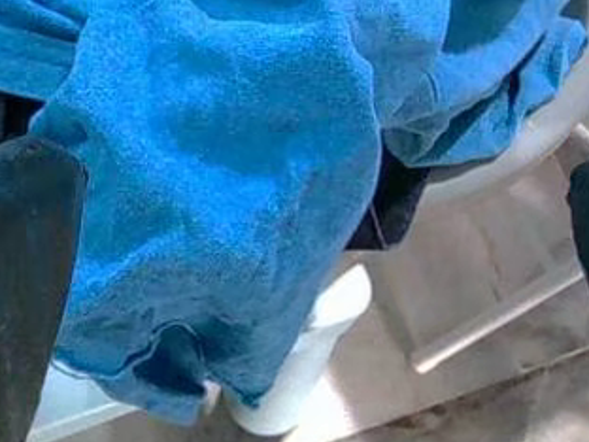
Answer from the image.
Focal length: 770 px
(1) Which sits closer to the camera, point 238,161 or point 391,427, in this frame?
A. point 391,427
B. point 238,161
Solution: B
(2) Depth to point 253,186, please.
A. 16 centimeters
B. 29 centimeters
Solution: A
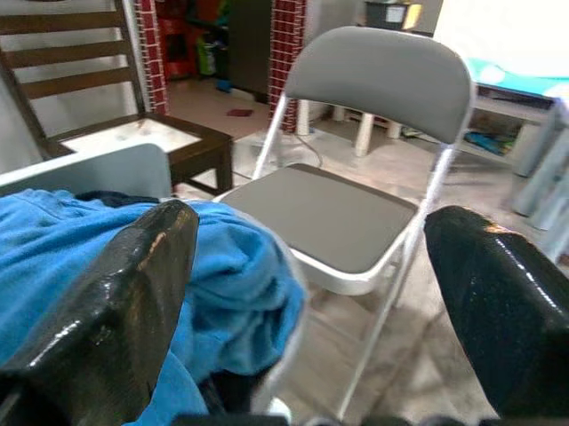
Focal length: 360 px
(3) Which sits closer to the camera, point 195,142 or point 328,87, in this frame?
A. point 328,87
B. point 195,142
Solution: A
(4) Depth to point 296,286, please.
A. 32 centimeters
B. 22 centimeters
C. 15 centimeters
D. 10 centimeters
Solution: A
